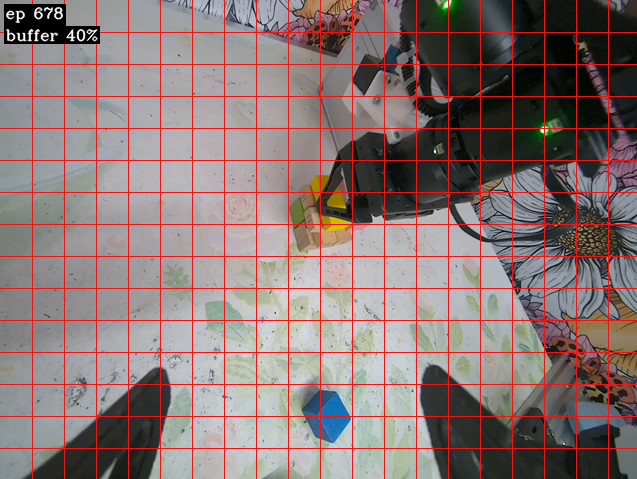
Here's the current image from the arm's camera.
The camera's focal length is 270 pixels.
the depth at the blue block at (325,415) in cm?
26.7 centimetres
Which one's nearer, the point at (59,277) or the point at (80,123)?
the point at (59,277)
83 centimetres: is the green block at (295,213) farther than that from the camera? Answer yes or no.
no
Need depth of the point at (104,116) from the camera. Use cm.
27.6 centimetres
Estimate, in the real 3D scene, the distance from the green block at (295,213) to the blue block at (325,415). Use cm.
21.4 centimetres
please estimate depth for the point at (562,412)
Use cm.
53.7 centimetres
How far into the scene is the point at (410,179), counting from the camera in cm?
22.4 centimetres
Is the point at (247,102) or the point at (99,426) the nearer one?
the point at (99,426)
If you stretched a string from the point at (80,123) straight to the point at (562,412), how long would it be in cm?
84.9 centimetres
